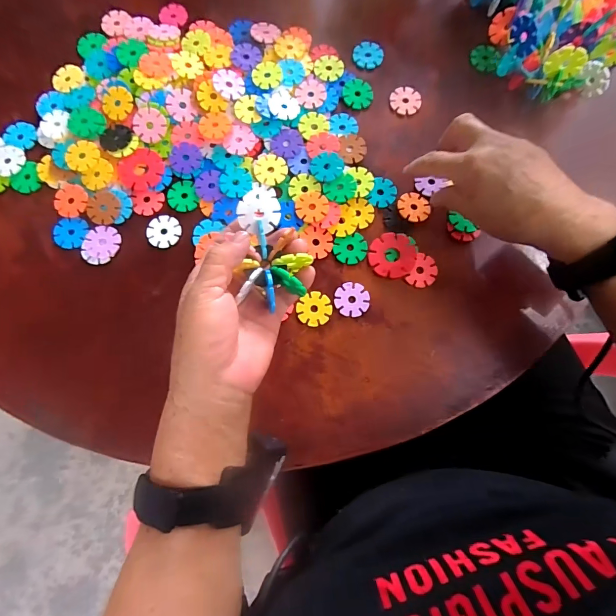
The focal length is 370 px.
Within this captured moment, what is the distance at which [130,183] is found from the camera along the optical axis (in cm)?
35.7

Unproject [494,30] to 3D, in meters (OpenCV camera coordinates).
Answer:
(0.177, -0.265, 0.355)

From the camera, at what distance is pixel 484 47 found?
39.2 cm

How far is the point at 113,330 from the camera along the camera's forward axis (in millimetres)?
343

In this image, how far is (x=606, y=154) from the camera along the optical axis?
15.26 inches

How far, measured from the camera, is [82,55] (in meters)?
0.385

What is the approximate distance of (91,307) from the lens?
0.339 meters

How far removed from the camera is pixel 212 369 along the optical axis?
0.741 feet

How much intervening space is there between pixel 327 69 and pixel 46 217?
0.315m

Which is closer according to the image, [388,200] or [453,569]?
[453,569]

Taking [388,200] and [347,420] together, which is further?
[388,200]

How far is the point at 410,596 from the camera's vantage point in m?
0.187

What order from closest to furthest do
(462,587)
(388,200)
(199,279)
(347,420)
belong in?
(462,587), (199,279), (347,420), (388,200)

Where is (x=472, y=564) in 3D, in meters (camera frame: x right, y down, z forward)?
(0.085, 0.133, 0.193)

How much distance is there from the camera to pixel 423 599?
18.4cm

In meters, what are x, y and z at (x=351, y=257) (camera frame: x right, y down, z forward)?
(0.041, -0.048, 0.350)

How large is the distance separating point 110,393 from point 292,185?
0.257 m

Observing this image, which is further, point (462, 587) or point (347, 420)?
point (347, 420)

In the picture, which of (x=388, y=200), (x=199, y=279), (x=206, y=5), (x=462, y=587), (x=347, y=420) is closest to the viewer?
(x=462, y=587)

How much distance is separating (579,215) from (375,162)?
18.7 centimetres

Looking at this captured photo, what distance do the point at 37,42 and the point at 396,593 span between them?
563mm

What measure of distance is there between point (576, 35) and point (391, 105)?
0.606 ft

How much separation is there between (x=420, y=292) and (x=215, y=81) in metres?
0.287
